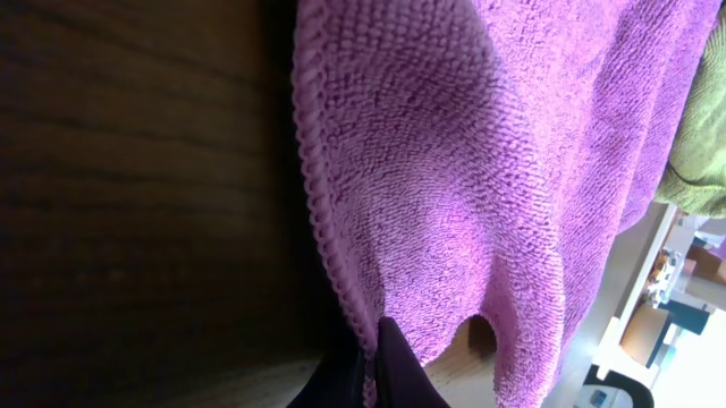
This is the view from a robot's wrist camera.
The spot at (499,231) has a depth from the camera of 104 millimetres.
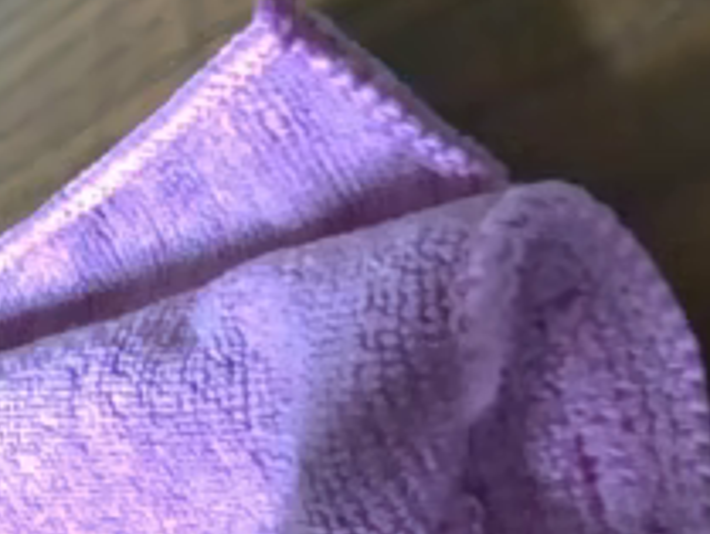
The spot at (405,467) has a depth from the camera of 97 millimetres.
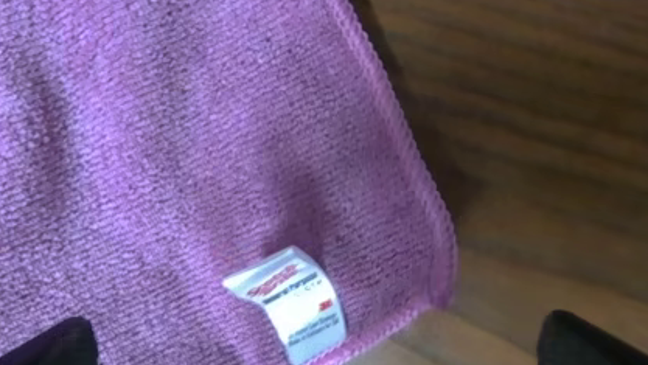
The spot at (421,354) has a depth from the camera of 138 millimetres.
